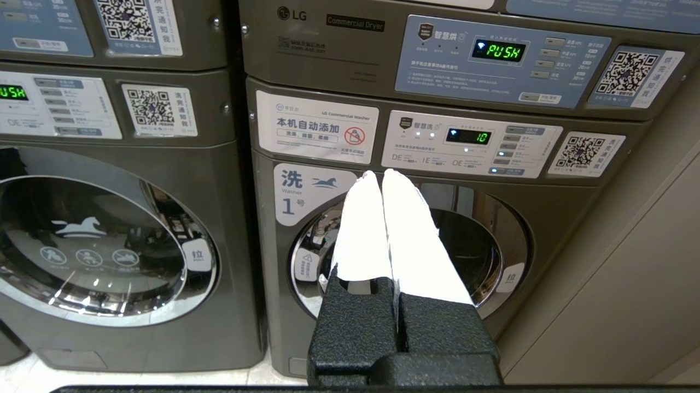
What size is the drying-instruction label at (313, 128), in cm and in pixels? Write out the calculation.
True size: about 18.7 cm
Edge pixels: (258, 120), (374, 137)
Apparent size = sqrt((374 - 258)^2 + (137 - 120)^2) = 117 px
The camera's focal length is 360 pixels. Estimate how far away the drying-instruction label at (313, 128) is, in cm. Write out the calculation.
Depth = focal length * true size / apparent size = 360 * 18.7 / 117 = 57.5 cm
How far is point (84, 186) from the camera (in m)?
0.66
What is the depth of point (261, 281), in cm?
96.1
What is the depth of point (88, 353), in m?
1.01
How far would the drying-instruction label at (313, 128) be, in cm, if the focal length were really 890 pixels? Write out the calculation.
Depth = focal length * true size / apparent size = 890 * 18.7 / 117 = 142.2 cm
